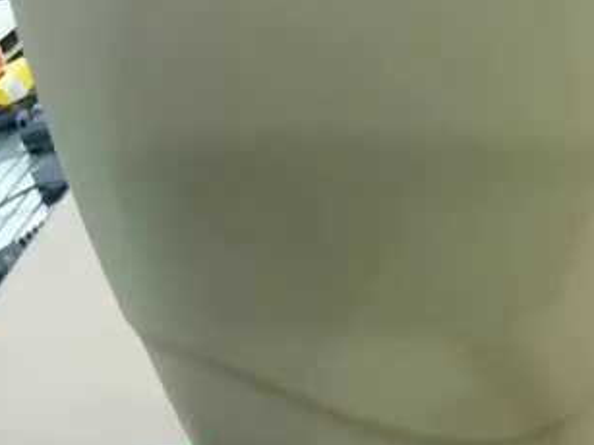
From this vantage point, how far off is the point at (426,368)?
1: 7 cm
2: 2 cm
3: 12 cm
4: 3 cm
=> 1: 7 cm
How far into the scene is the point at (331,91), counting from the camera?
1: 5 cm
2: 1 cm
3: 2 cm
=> 1: 5 cm
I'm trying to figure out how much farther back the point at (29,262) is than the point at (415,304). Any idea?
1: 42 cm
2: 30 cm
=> 2: 30 cm
